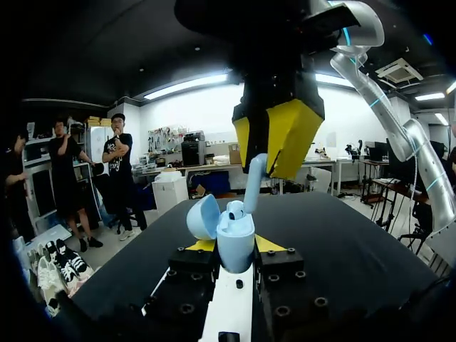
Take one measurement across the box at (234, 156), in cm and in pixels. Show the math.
True size ≈ 31.7 cm
Edges: (233, 144), (235, 163)
Size in the image = √((235 - 233)² + (163 - 144)²) = 19 px
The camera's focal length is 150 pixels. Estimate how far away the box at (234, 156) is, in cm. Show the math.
Depth = focal length × true size / size in the image = 150 × 31.7 / 19 = 250.3 cm
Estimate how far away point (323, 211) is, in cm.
43.6
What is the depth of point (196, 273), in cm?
6.2
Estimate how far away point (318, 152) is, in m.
2.264
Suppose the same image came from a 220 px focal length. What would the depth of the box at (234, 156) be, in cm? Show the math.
Depth = focal length × true size / size in the image = 220 × 31.7 / 19 = 367.1 cm
